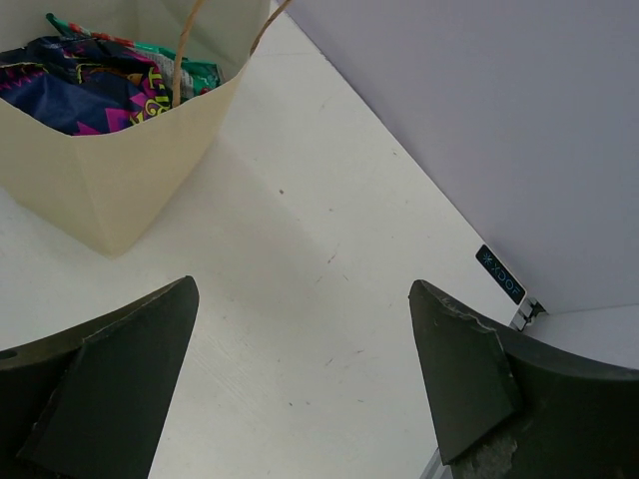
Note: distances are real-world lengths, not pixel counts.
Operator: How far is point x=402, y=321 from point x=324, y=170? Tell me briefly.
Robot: 241 millimeters
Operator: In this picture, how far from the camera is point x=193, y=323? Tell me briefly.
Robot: That's 147 millimeters.
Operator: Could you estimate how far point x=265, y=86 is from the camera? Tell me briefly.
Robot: Maybe 562 millimeters.
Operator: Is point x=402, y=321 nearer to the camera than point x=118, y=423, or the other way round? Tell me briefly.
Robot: Point x=118, y=423 is closer to the camera.
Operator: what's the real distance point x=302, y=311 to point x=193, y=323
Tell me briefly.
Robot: That's roughly 351 millimeters.
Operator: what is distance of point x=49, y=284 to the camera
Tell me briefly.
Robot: 398 millimeters, roughly.
